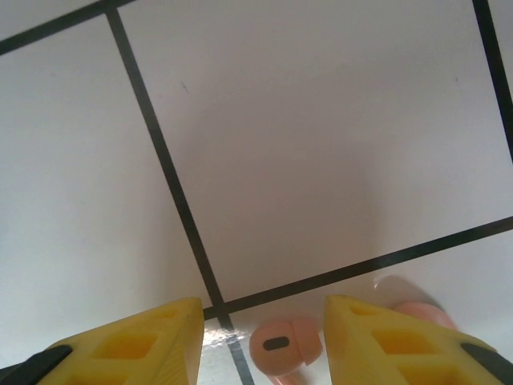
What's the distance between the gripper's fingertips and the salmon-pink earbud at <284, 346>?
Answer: My estimate: 1.1 centimeters.
